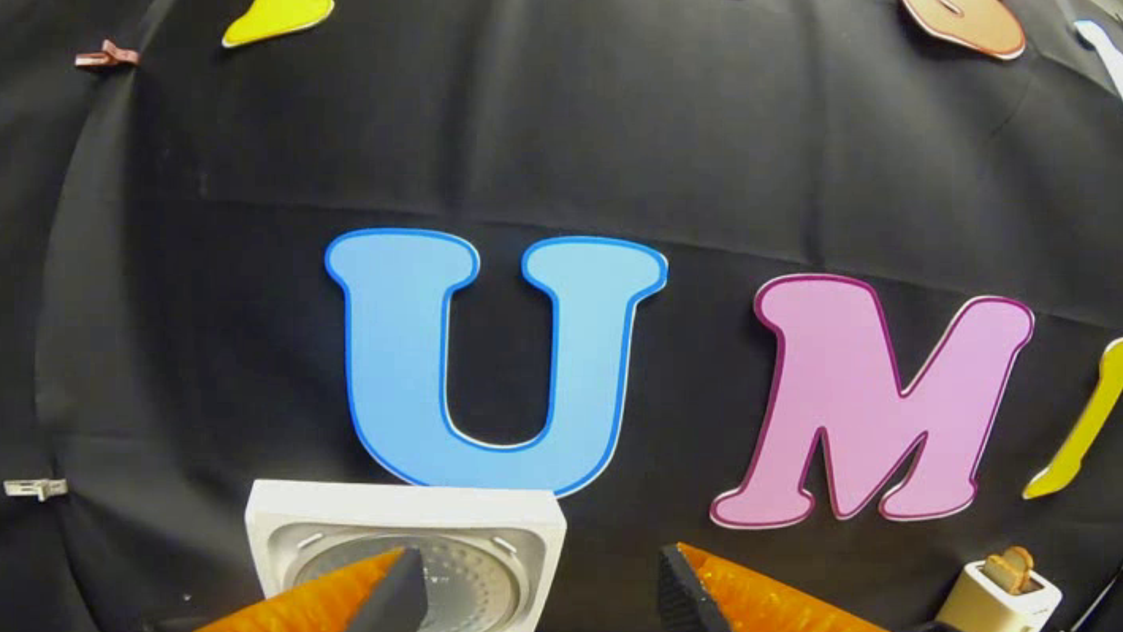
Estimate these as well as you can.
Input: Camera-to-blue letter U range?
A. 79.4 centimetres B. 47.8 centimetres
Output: B.
